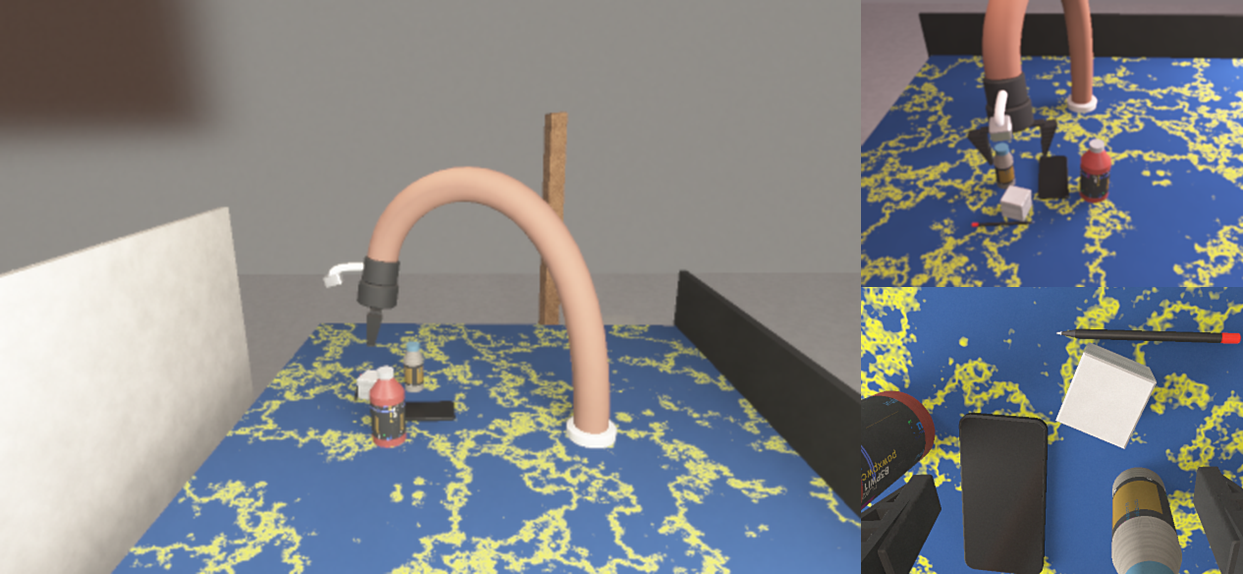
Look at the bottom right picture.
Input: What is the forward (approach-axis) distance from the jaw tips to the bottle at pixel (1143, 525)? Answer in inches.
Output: 2.0 inches
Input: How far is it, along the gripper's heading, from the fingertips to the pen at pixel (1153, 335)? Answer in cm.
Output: 13.4 centimetres
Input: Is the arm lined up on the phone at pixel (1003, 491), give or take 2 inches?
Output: no
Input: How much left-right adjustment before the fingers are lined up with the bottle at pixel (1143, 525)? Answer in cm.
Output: right by 4.2 centimetres
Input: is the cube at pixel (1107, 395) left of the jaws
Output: no
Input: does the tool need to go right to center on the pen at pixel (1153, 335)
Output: yes
